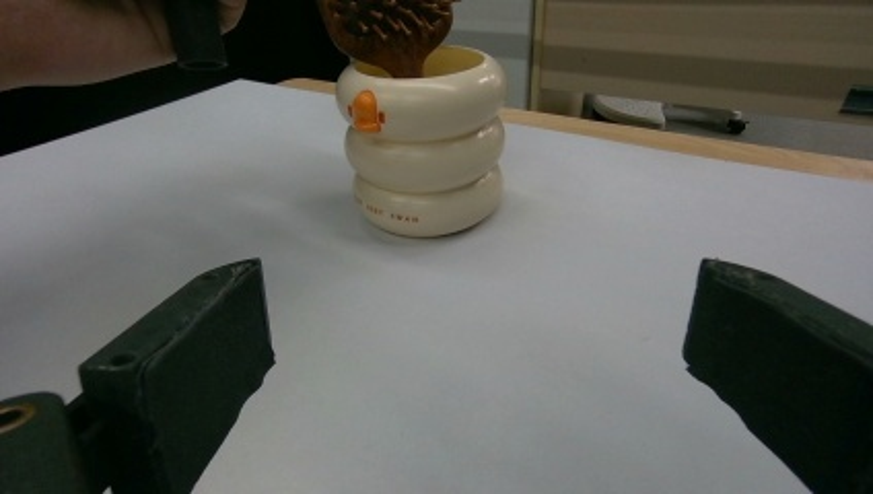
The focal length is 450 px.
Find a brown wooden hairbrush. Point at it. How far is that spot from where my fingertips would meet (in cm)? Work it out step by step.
Where the fingertips would meet: pixel (471, 272), depth: about 11.2 cm
Brown wooden hairbrush: pixel (386, 31), depth: about 25.8 cm
Forward = object depth - fingertip depth = 25.8 - 11.2 = 14.6 cm
Right of the fingertips: about -3.7 cm
Down from the fingertips: about -13.1 cm
Total distance = sqrt(forward^2 + right^2 + down^2) = sqrt(14.6^2 + (-3.7)^2 + (-13.1)^2) = 20.0 cm
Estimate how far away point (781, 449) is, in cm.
7.1
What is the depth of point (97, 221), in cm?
33.3
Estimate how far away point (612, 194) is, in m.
0.33
